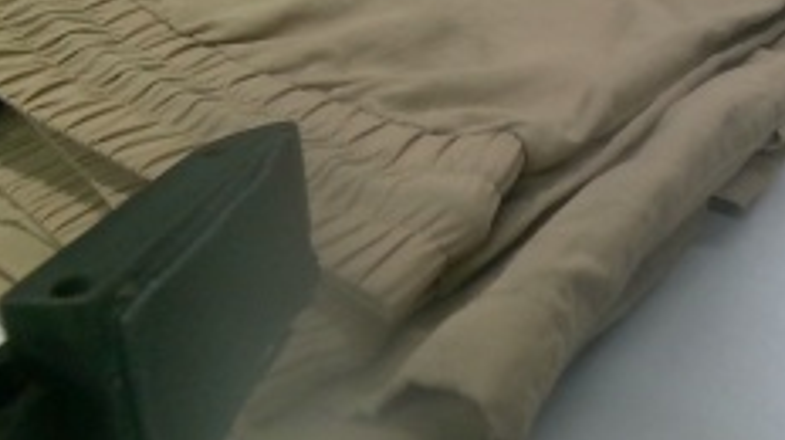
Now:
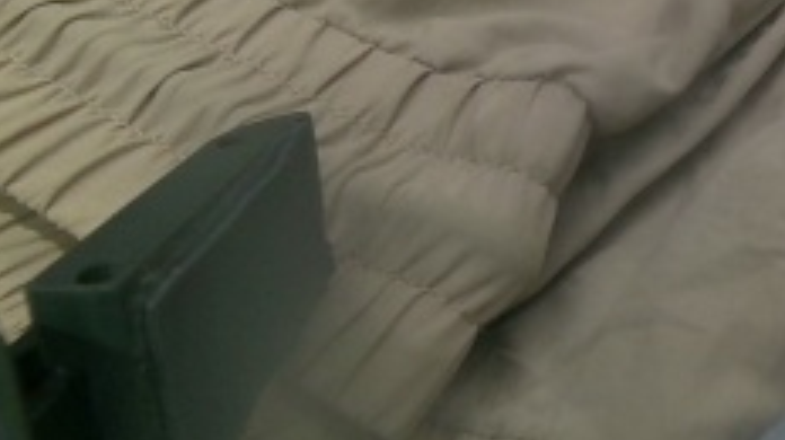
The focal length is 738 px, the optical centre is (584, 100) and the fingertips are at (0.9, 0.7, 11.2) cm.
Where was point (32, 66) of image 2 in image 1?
[174, 124]
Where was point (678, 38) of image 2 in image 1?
[583, 115]
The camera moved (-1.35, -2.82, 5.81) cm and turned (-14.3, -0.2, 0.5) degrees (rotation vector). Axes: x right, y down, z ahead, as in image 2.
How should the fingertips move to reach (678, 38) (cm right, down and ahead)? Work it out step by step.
Match in image 1: (583, 115)
Lens distortion: small
Corrected for the turn = (583, 115) rotated by (14.3, 0.2, -0.5) degrees = (585, -72)
Parallax in y = -72 - 38 = -110 px
Pixels from centre = -72 - 100 = -172 px
Depth = (focal length * move down - pixels from centre * move ahead) / parallax = (738 * (-2.82) - (-172) * 5.81) / (-110) = (-2081.16 - (-999.32)) / (-110) = -1081.84 / (-110) = 9.8 cm
Right of the camera = (x - centre x) * depth / focal length = (678 - 584) * 9.8 / 738 = 1.2 cm
Down from the camera = (y - centre y) * depth / focal length = (38 - 100) * 9.8 / 738 = -0.8 cm
Offset = (right, down, depth) - fingertips = (1.2, -0.8, 9.8) - (0.9, 0.7, 11.2) = (0.3, -1.5, -1.4) cm
Would the fingertips close on that exact spot? no
